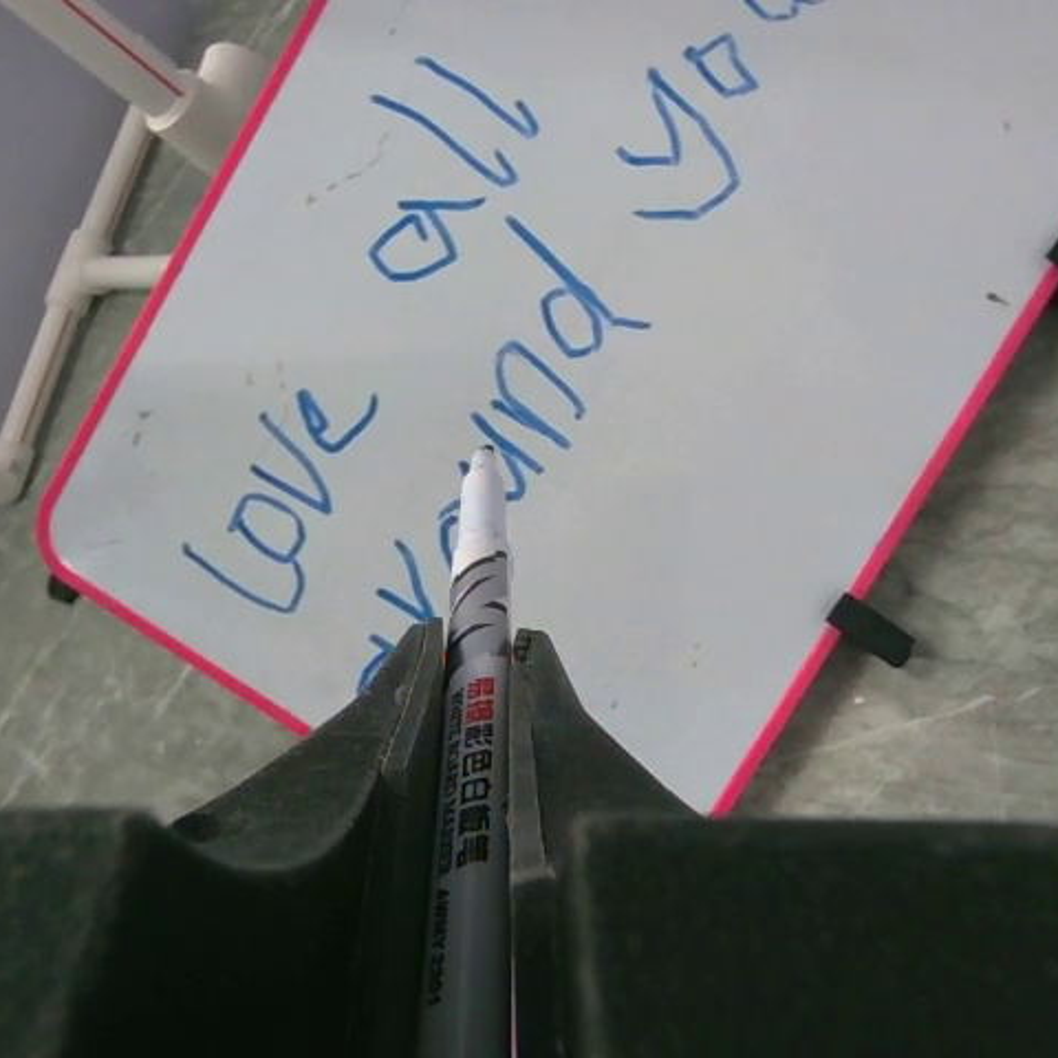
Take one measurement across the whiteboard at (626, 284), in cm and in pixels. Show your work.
True size ≈ 29.8 cm
Edges: (278, 70), (935, 475)
Size in the image = sqrt((935 - 278)^2 + (475 - 70)^2) = 772 px
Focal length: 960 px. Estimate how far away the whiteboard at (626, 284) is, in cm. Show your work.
Distance from the camera = focal length * true size / size in the image = 960 * 29.8 / 772 = 37.1 cm
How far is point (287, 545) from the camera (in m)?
0.38
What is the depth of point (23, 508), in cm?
76.7
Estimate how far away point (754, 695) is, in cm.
35.8
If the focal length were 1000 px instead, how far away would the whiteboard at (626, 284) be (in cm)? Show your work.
Distance from the camera = focal length * true size / size in the image = 1000 * 29.8 / 772 = 38.6 cm
